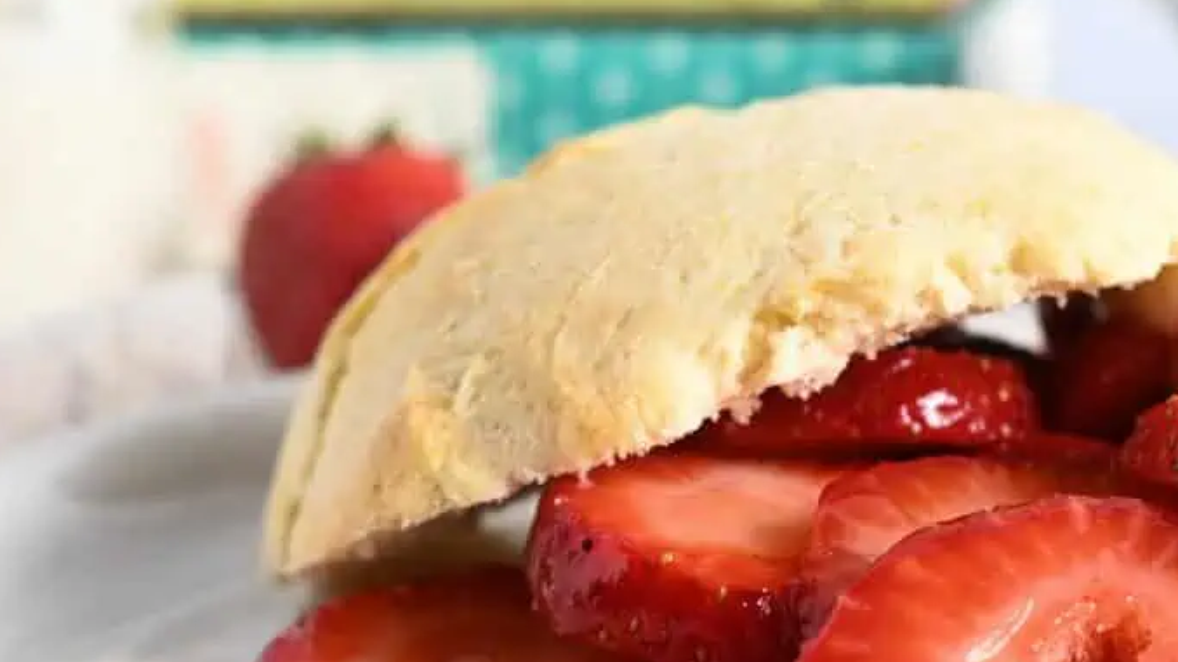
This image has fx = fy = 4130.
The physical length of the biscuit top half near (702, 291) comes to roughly 7.0 centimetres.
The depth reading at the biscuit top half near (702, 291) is 30.4 centimetres.
